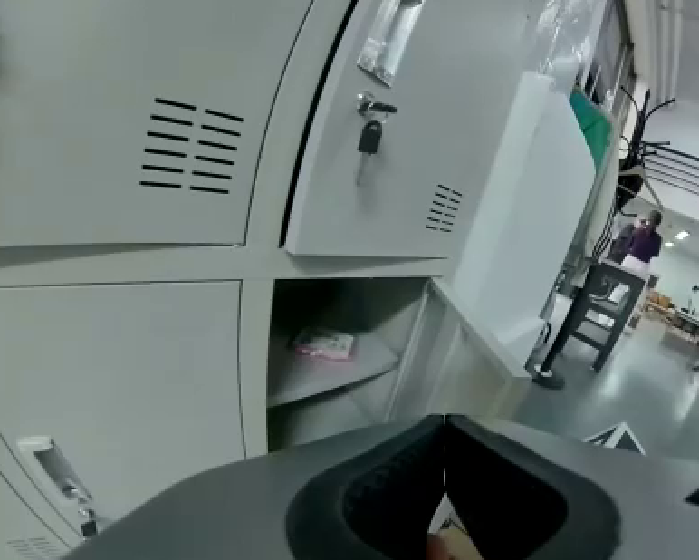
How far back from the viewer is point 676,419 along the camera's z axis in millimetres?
890

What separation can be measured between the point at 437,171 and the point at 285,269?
0.685 feet

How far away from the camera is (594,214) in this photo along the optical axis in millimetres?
736

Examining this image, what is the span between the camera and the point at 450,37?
0.740 ft

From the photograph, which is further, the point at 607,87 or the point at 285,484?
the point at 607,87

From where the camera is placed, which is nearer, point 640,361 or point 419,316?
point 419,316

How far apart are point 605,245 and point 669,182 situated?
19.685 ft

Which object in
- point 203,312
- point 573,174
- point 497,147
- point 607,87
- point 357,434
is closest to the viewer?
point 357,434

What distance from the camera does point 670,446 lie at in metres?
0.727

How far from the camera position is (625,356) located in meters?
1.638

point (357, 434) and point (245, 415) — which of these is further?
point (245, 415)

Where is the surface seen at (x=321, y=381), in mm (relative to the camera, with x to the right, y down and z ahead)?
(-51, 166, 453)

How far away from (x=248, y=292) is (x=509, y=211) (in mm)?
370

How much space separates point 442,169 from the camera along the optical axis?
12.34 inches

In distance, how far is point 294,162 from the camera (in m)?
0.235

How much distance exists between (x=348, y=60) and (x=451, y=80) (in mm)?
141

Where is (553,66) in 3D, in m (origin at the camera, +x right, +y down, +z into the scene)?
(0.458, -0.554, 0.446)

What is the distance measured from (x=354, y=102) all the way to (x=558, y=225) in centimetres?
57.0

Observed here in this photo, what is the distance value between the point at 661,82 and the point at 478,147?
7.029 metres

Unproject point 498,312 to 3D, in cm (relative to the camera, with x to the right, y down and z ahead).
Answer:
(30.3, 7.0, 50.1)

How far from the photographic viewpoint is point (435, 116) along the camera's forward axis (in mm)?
268

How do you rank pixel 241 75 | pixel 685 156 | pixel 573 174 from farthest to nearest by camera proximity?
1. pixel 685 156
2. pixel 573 174
3. pixel 241 75

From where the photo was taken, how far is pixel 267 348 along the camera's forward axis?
0.300 metres
